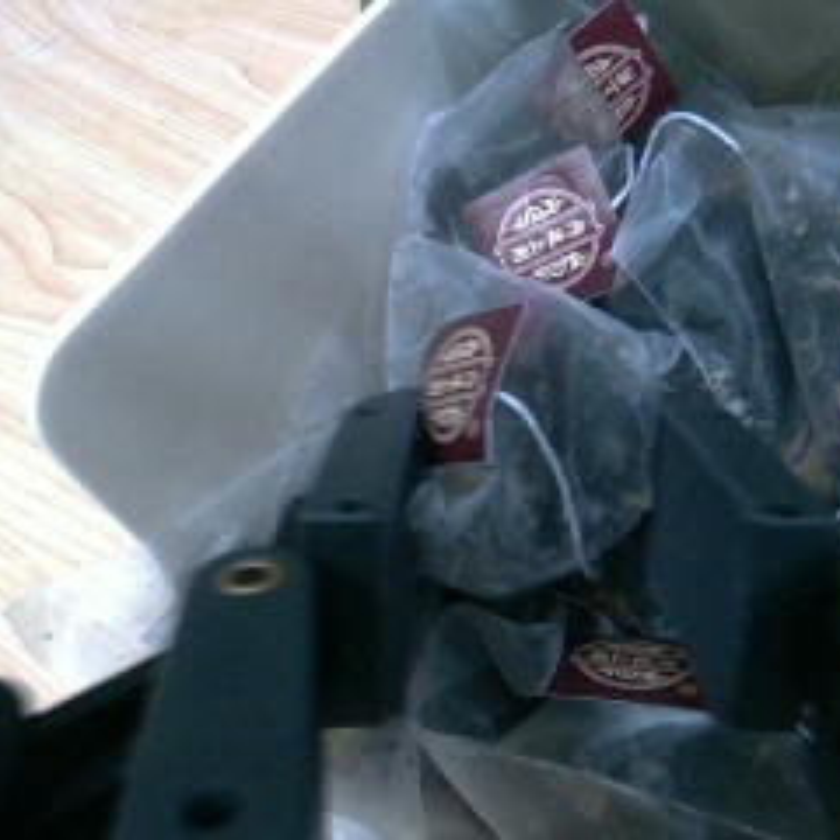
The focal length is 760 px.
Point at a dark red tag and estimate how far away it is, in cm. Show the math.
Location: (460, 379)
Edges: (442, 465), (480, 312)
Size in pixels = √((480 − 442)² + (465 − 312)²) = 158 px
Physical size ≈ 1.8 cm
Distance = focal length × physical size ÷ size in pixels = 760 × 1.8 ÷ 158 = 8.7 cm
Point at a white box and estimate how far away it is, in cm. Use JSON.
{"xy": [222, 330], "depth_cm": 9.9}
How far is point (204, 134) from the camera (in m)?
0.282
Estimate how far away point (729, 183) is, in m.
0.101
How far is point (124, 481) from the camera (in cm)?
9.5
